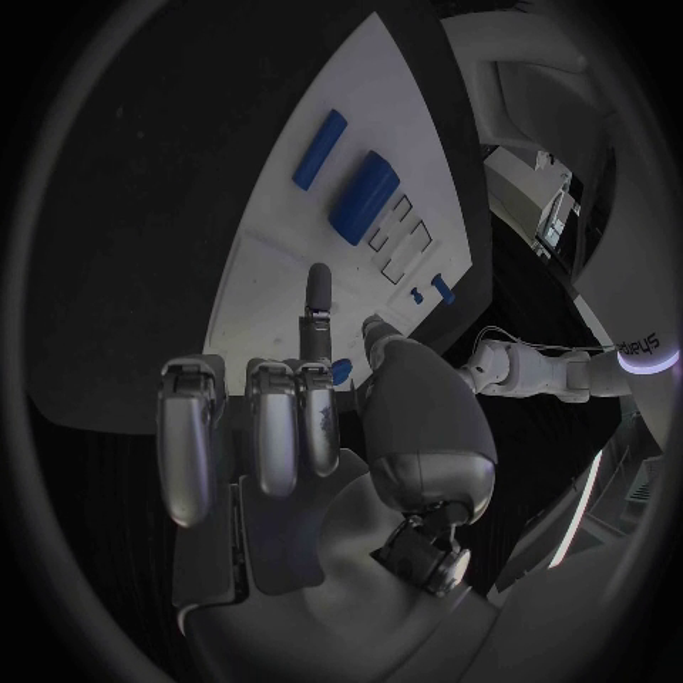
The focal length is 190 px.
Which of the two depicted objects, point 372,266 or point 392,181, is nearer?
point 392,181

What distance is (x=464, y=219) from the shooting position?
23.4cm

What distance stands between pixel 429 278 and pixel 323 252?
19.7 centimetres

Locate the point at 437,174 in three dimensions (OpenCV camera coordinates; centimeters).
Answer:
(11.2, -14.9, 16.6)

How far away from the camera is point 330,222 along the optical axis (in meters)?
0.144

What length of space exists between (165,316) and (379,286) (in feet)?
0.829

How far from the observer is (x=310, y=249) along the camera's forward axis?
0.570 ft

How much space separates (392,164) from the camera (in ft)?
0.469

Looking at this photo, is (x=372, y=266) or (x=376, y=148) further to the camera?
(x=372, y=266)

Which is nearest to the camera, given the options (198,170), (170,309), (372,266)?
(198,170)

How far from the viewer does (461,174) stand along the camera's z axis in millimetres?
176

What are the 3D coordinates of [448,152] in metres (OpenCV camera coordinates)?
(0.124, -0.167, 0.151)

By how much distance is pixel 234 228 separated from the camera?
0.128 meters

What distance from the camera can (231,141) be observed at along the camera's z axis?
8.8 cm

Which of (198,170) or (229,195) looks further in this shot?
(229,195)

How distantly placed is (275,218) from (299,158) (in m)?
0.042

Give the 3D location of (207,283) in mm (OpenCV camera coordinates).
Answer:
(-116, -41, 146)

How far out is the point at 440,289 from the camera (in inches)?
11.15

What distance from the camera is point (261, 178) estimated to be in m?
0.112

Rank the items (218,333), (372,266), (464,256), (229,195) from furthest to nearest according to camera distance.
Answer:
(464,256) > (372,266) > (218,333) > (229,195)

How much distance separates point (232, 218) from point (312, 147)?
7.2 centimetres

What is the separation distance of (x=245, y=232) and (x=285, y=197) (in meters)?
0.039

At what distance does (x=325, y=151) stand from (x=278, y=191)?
0.140 feet
